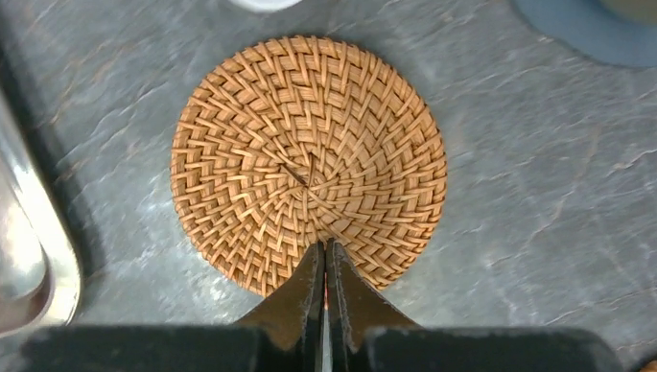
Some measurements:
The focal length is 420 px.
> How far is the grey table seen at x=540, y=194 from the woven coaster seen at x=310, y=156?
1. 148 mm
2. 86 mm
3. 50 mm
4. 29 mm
2.
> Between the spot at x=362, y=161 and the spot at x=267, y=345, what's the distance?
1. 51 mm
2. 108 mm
2.
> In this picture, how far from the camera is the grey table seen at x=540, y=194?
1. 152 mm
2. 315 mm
1.
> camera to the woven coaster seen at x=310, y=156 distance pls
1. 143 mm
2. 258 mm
1.
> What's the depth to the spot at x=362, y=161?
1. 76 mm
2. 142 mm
2.
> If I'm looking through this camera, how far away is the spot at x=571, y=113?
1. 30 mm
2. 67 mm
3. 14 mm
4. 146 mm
4.
